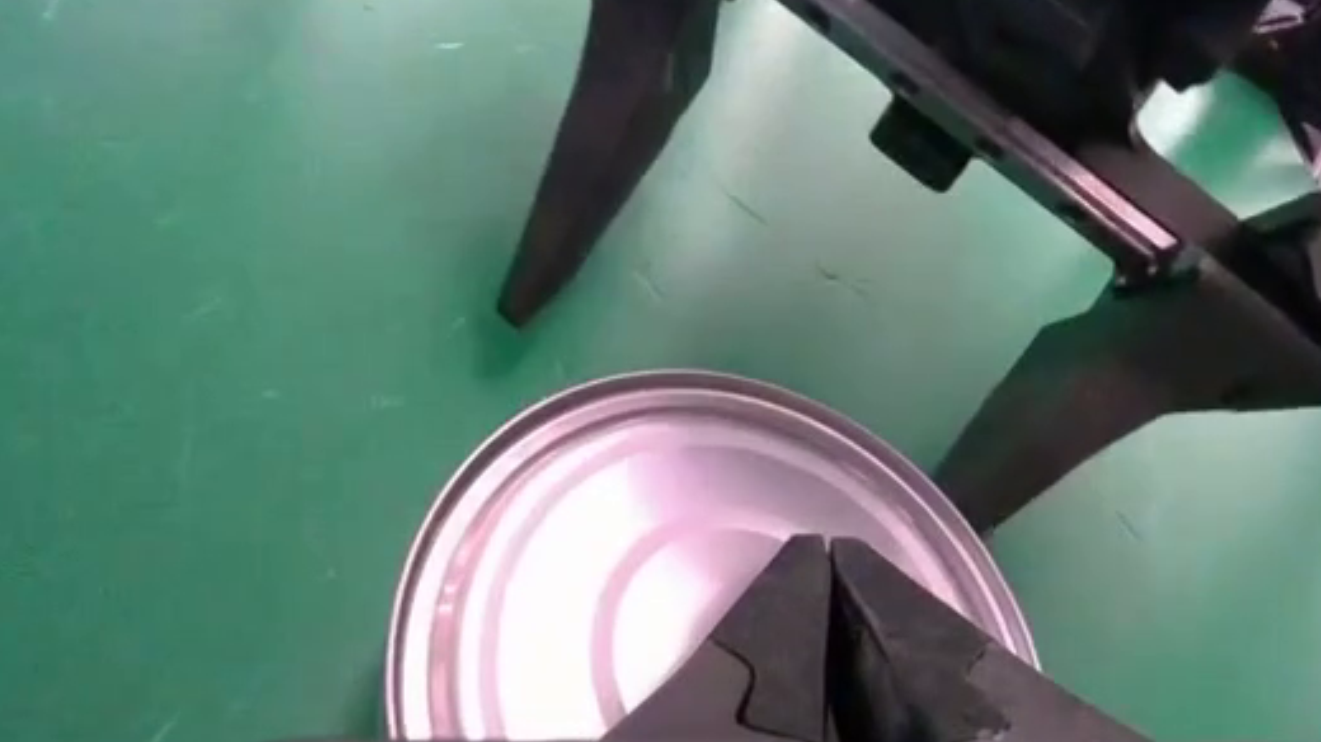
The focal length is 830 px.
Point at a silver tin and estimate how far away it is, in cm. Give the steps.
Location: (623, 506)
Endpoints: (398, 594), (943, 496)
Apparent size = sqrt((943 - 398)**2 + (594 - 496)**2) = 554 px
Real size ~ 7.4 cm
Depth = focal length * real size / apparent size = 830 * 7.4 / 554 = 11.1 cm
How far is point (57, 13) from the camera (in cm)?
12.3
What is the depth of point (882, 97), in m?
0.20
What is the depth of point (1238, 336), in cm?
12.8
